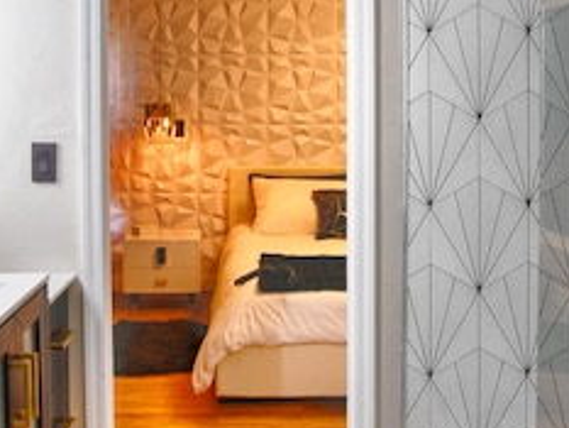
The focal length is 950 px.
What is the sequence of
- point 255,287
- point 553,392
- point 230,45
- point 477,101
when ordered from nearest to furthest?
point 553,392, point 477,101, point 255,287, point 230,45

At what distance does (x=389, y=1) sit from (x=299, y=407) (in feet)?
6.93

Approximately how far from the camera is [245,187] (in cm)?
566

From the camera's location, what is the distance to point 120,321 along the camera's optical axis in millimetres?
5505

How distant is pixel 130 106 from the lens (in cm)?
560

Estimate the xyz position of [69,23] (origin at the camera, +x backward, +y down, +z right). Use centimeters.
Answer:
(-267, -54, -61)

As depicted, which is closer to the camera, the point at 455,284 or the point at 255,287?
the point at 455,284

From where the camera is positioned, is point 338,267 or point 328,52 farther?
point 328,52

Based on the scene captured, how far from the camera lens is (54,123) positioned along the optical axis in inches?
106

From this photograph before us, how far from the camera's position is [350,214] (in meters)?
2.78

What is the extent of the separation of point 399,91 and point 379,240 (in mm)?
428

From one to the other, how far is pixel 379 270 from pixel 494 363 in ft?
1.33

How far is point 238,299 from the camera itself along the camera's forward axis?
164 inches

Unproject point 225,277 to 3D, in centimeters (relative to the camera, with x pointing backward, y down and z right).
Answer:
(-471, 31, -29)

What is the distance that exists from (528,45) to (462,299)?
0.72 m

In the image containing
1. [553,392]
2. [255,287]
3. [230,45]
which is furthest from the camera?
[230,45]

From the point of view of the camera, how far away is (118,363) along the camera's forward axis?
4838mm

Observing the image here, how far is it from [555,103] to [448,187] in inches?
42.3

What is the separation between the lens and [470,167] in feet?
8.65

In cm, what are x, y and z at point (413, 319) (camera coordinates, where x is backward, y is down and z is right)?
(-271, 29, 36)

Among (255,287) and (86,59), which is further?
(255,287)

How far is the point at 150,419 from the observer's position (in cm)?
408

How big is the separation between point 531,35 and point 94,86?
1213 millimetres
